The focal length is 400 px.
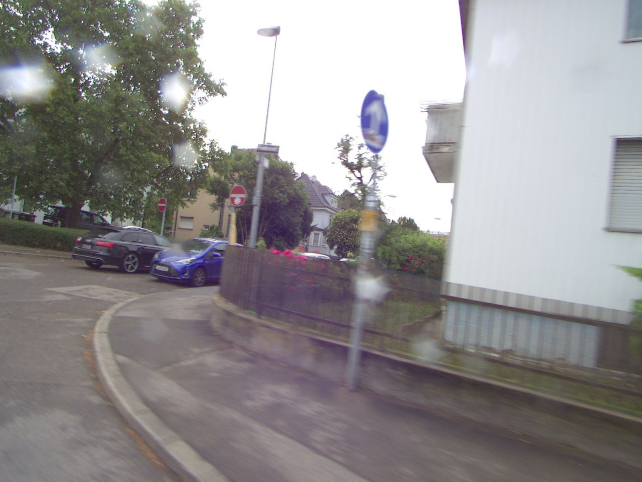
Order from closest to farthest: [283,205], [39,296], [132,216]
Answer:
[39,296], [132,216], [283,205]

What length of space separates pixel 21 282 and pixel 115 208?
12384 millimetres

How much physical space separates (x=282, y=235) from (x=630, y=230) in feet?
93.7

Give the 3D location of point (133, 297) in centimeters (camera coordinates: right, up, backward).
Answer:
(-431, -124, -884)

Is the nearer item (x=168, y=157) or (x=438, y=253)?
(x=438, y=253)

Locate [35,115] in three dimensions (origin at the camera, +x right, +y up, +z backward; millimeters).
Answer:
(-14695, 6215, -19676)

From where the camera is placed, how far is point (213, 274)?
12.5m

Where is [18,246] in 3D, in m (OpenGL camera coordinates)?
(-12.75, -0.23, -15.95)

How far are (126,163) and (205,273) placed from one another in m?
9.61

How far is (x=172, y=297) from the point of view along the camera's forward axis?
832 centimetres

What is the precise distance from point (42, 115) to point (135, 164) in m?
6.36

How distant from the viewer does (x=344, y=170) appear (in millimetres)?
13102

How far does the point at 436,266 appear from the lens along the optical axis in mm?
15764

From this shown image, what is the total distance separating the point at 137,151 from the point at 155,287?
1086 cm

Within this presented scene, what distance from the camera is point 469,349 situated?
6977mm

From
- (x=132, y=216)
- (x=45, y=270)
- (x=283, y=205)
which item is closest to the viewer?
(x=45, y=270)

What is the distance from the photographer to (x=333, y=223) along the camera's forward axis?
47.5 meters

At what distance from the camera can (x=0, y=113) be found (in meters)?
15.8

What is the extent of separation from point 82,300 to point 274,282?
496 centimetres

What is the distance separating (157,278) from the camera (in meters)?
11.8

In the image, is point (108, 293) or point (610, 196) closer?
point (610, 196)

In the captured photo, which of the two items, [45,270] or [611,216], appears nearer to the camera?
[611,216]

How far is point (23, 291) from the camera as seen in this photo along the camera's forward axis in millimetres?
7573
